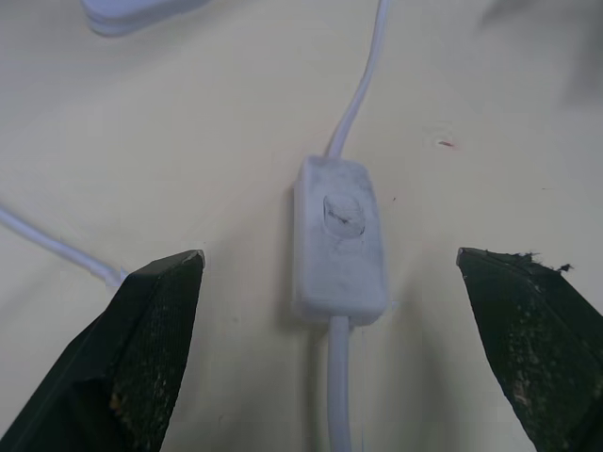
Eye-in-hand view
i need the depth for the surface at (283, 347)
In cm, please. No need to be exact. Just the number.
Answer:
11
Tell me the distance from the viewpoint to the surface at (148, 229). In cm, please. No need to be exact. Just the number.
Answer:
13
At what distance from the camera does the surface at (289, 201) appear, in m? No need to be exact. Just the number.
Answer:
0.14
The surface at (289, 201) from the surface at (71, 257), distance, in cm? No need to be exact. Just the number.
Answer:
8
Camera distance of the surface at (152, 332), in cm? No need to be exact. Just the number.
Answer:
7
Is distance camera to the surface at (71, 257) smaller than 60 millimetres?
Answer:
Nope.
